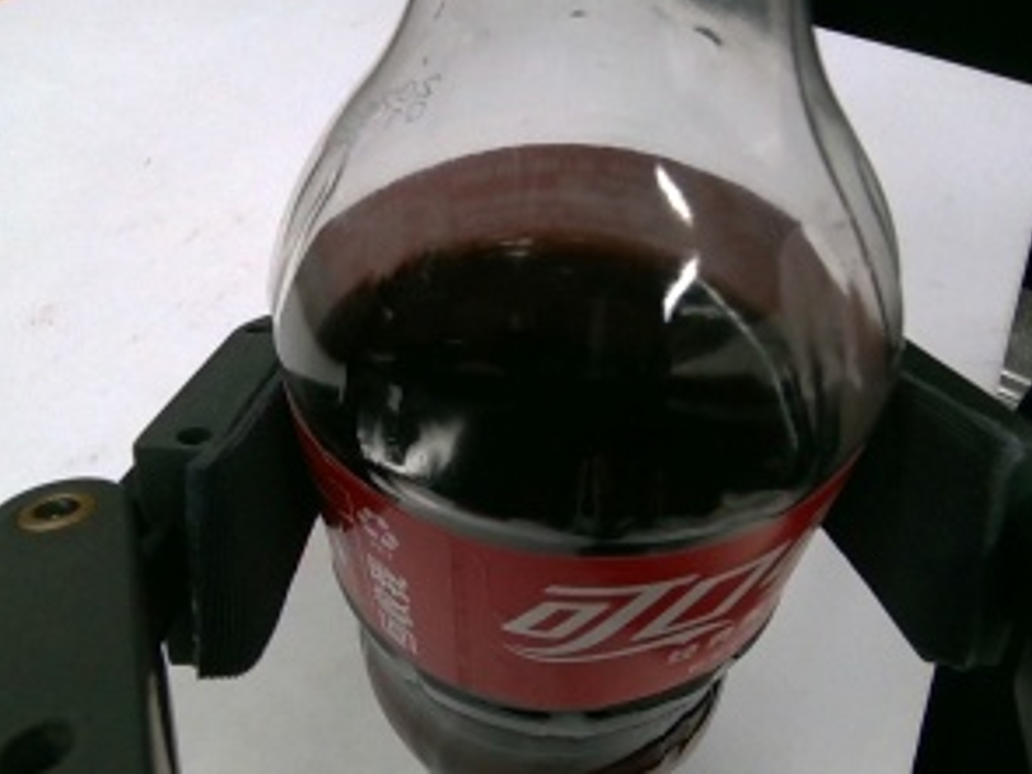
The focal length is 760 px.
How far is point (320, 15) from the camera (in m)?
0.41
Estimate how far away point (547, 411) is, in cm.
6.6
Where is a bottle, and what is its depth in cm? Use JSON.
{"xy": [589, 292], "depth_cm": 6.6}
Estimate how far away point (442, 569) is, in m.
0.07
